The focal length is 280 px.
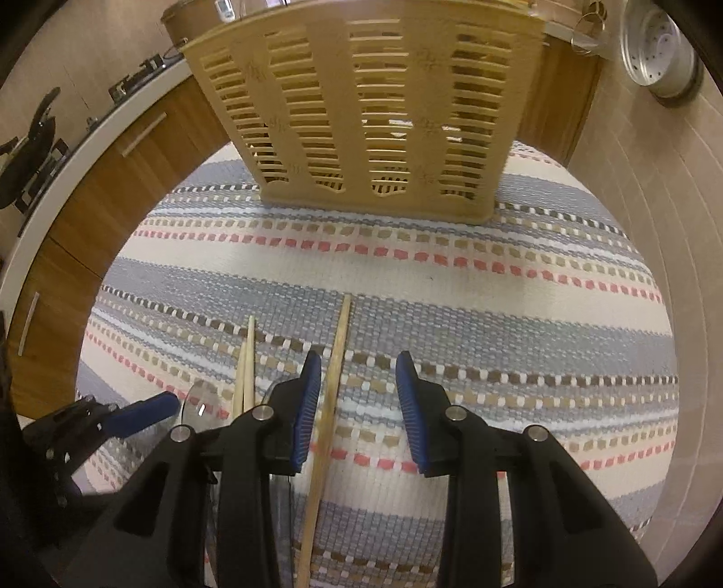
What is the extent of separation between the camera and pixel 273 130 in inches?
5.56

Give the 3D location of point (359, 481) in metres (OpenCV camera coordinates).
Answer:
(-0.001, 0.102, 0.127)

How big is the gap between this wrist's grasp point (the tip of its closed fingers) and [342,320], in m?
0.04

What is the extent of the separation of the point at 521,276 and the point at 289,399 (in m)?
0.16

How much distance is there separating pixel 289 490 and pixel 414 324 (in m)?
0.12

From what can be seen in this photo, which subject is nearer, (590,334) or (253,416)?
(253,416)

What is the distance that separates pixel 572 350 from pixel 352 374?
5.49 inches

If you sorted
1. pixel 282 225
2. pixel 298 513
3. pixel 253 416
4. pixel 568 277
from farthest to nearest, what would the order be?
1. pixel 282 225
2. pixel 568 277
3. pixel 298 513
4. pixel 253 416

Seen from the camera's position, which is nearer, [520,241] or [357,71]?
[357,71]

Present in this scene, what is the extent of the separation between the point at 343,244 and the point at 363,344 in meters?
0.07

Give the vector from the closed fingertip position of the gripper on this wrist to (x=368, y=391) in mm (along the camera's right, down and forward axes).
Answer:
(4, 17, 18)

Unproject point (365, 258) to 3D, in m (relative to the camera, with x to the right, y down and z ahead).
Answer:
(0.003, -0.023, 0.179)

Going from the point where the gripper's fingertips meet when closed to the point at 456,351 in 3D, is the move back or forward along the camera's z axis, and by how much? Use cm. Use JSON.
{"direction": "forward", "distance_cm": 2.0}

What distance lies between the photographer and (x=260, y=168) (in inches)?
7.13

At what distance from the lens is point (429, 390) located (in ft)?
0.30

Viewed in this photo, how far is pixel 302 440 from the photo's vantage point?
0.242ft

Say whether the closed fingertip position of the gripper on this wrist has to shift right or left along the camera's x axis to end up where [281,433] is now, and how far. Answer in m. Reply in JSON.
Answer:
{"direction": "left", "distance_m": 0.024}

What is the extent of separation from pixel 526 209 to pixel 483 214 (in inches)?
1.72

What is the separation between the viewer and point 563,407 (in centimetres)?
12.4

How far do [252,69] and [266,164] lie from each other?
0.264 ft

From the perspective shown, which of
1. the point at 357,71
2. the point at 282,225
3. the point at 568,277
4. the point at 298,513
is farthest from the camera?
the point at 282,225

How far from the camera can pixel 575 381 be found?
0.13 m

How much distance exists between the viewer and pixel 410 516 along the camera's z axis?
11.5 cm

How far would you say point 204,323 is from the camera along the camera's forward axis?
0.577 ft

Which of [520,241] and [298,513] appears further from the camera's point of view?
[520,241]

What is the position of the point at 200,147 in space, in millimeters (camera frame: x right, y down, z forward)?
(-420, -385, 568)

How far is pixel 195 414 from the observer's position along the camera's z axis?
15.1cm
